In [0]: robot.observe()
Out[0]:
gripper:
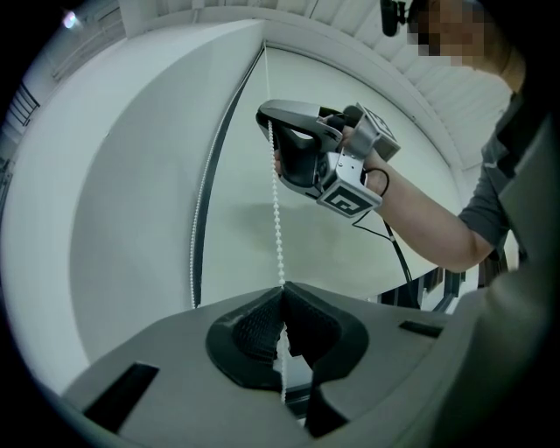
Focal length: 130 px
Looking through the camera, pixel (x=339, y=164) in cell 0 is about 0.115 m away.
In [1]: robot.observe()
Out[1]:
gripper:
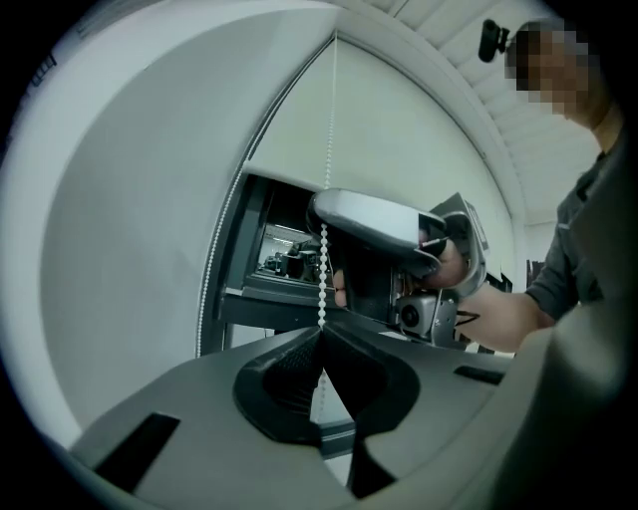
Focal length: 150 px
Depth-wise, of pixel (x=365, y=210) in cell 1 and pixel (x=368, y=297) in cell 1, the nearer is pixel (x=365, y=210) in cell 1.
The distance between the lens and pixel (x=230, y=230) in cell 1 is 0.256 m.
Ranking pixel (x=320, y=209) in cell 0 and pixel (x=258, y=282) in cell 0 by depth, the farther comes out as pixel (x=320, y=209) in cell 0.
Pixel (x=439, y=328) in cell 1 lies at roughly 0.099 m from the camera.
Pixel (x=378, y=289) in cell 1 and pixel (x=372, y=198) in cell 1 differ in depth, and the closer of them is pixel (x=372, y=198) in cell 1.
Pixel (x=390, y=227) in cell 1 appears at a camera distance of 0.093 m.
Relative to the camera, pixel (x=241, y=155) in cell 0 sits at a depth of 0.277 m.
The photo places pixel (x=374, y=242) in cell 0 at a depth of 0.305 m.
